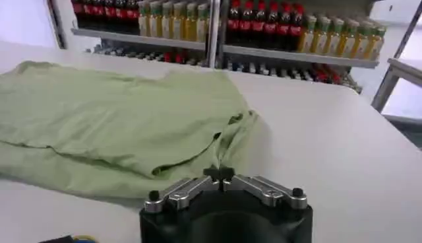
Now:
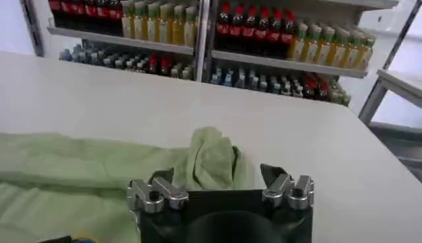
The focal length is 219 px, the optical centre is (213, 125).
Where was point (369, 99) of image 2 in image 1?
[380, 89]
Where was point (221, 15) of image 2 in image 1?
[232, 11]
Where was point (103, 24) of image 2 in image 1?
[121, 24]
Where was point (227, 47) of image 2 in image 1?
[238, 41]
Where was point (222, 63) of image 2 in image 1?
[233, 57]
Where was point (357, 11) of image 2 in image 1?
[368, 2]
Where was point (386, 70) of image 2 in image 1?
[396, 59]
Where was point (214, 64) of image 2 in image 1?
[225, 58]
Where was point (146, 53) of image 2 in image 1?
[160, 51]
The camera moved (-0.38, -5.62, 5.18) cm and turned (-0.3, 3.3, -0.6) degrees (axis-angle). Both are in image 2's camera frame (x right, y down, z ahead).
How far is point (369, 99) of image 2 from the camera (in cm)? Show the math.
Match in image 1: (380, 89)
Lens distortion: small
Corrected for the turn = (380, 89) rotated by (0.3, -3.3, 0.6) degrees = (361, 91)
Parallax in x = 361 − 369 = -8 px, too small to triangulate
Estimated depth ≈ 115.5 cm
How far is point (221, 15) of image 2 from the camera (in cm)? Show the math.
Match in image 1: (232, 11)
Lens distortion: small
Corrected for the turn = (232, 11) rotated by (0.3, -3.3, 0.6) degrees = (221, 10)
Parallax in y = 10 − 15 = -5 px, too small to triangulate
Estimated depth ≈ 117.8 cm
